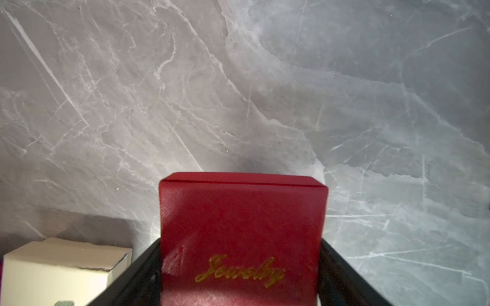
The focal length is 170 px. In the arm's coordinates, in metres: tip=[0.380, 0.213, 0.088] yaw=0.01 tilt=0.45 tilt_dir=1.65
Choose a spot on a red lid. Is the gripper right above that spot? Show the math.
Red lid: at (242, 212)
Where the gripper would land: (240, 247)
Offset right in the image ≈ 0.001 m
Offset up in the image ≈ 0.022 m
Image right, in the arm's axes = (cos(yaw), sin(yaw)) = (cos(0.01), sin(0.01)) = (1.000, 0.010)
Image up, in the arm's axes = (-sin(yaw), cos(yaw)) = (-0.010, 1.000)
Move = offset right × image right + offset up × image up = 0.001 × (1.000, 0.010) + 0.022 × (-0.010, 1.000) = (0.001, 0.022) m
New position = tip + move = (0.380, 0.213) + (0.001, 0.022) = (0.381, 0.235) m
Distance to move = √(0.001² + 0.022²) = 0.022 m
Lined up (within 0.02 m)? 0.022 ≥ 0.02, so no
